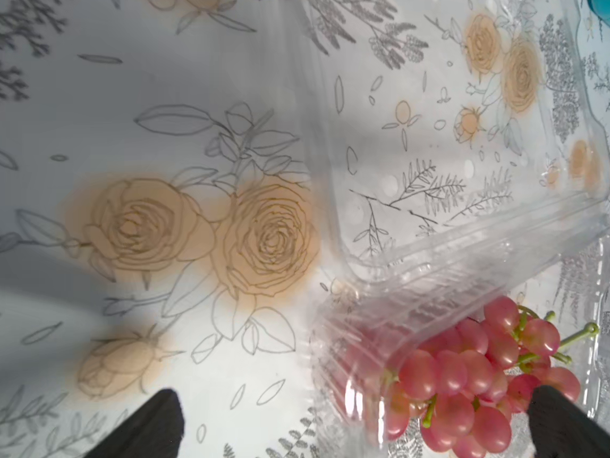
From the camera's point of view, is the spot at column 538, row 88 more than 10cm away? yes
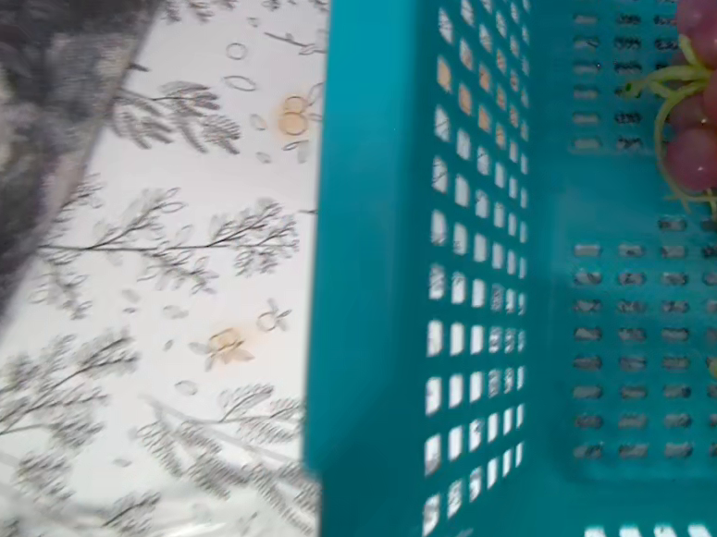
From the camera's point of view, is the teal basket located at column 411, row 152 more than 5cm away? yes
